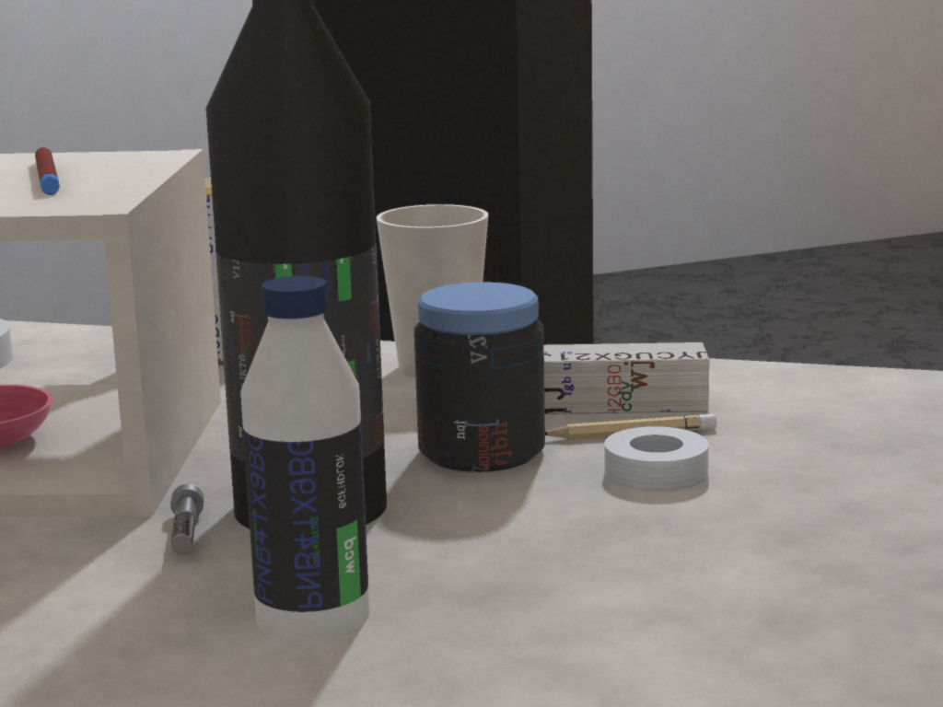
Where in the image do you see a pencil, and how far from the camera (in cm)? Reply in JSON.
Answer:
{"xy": [626, 424], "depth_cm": 106.9}

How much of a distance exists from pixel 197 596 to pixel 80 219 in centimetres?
21.9

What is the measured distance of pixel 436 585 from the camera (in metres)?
0.861

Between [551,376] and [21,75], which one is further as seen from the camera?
[21,75]

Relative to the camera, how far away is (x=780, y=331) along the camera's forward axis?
12.793 ft

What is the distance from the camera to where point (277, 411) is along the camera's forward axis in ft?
2.530

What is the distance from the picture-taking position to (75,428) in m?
1.073

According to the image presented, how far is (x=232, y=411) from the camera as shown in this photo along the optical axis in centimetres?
92.8

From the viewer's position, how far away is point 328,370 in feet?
2.550

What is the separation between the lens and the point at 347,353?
0.907 metres

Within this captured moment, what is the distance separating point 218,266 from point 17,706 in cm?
27.0

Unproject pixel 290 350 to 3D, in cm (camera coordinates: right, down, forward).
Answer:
(-8.3, -0.1, 77.3)

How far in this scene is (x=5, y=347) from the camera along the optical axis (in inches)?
49.57

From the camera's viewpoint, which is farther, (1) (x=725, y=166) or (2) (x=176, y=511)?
(1) (x=725, y=166)

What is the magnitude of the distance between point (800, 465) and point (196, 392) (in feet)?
1.265

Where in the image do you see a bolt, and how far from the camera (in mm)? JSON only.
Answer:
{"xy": [185, 516], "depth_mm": 919}

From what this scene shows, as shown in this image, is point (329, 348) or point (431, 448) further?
point (431, 448)

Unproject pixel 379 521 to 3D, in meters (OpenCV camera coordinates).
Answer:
(-0.052, 0.095, 0.945)

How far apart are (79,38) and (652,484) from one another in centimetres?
312.0
